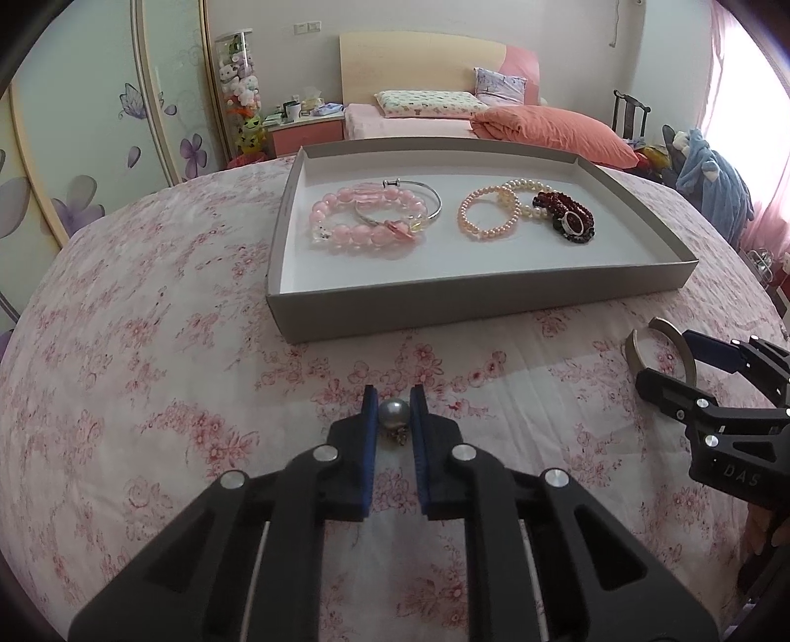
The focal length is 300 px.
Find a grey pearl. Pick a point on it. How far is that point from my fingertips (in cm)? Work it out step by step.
Where the fingertips would meet: pixel (393, 401), depth ≈ 13.1 cm
Grey pearl: pixel (393, 411), depth ≈ 11.9 cm
Ahead = object depth − fingertip depth = 11.9 − 13.1 = -1.2 cm
Right of the fingertips ≈ 0.0 cm
Down from the fingertips ≈ 0.1 cm
Total distance = √(ahead² + right² + down²) = √((-1.2)² + 0.0² + 0.1²) = 1.2 cm
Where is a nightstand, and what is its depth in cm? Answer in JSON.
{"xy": [308, 130], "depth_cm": 151.8}
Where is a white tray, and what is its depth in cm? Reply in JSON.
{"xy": [325, 291], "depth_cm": 12.2}
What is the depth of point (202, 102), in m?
1.226
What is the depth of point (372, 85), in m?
1.567
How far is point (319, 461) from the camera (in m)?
0.073
